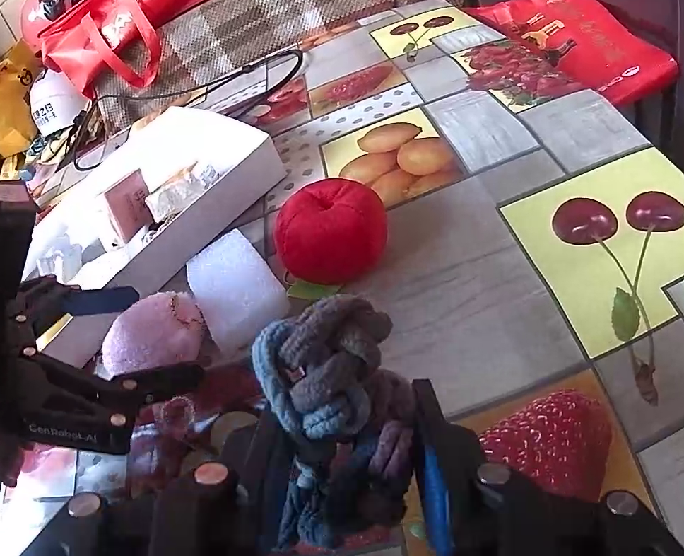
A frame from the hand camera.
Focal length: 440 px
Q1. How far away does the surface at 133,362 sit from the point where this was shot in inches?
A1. Approx. 9.0 inches.

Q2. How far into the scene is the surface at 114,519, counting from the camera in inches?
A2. Approx. 2.7 inches.

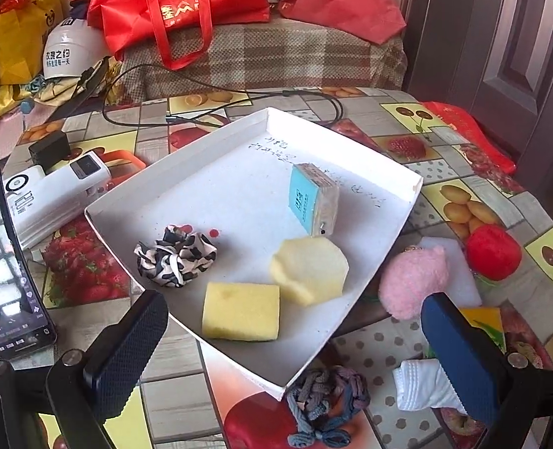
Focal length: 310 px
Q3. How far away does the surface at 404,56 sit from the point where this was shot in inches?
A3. Approx. 27.2 inches.

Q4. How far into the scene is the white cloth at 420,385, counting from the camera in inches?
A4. Approx. 7.2 inches.

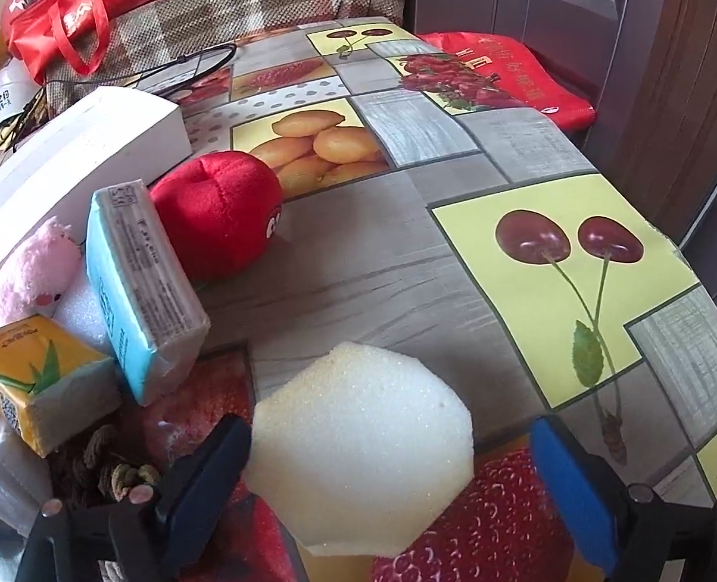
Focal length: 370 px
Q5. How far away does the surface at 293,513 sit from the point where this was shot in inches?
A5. Approx. 3.6 inches.

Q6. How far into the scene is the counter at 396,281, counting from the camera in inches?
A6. Approx. 6.4 inches.

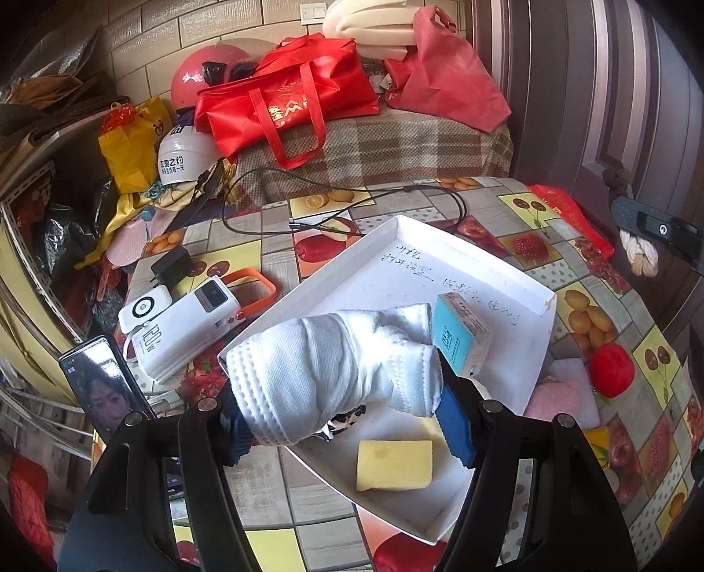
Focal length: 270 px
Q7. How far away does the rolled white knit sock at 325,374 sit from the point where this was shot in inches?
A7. Approx. 3.3 inches.

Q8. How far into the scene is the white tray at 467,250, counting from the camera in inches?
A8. Approx. 13.0 inches.

